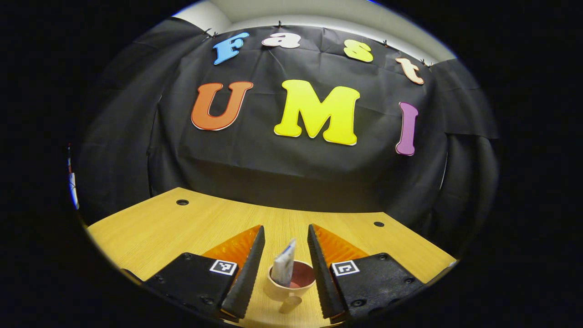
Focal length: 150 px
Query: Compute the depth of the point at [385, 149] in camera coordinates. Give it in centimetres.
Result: About 54.4 centimetres from the camera.
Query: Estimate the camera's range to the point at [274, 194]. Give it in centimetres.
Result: 55.9 centimetres.
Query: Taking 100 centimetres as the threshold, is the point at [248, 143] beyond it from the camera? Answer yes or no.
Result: No.
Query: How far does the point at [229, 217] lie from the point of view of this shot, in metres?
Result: That's 0.404 metres.
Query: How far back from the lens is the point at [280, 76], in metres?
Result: Close to 0.513 metres.
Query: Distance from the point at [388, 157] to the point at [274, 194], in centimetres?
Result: They're about 53.1 centimetres apart.
